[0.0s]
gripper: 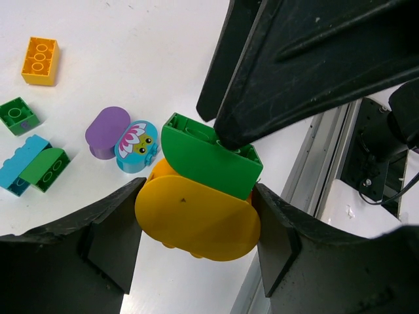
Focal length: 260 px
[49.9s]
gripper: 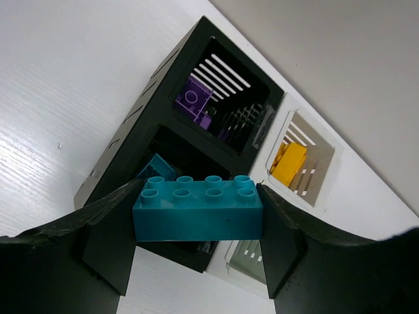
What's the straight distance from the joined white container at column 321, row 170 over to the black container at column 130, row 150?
Around 21.2 centimetres
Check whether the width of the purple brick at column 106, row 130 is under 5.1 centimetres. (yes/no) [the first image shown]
Yes
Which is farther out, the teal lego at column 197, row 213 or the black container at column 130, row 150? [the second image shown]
The black container
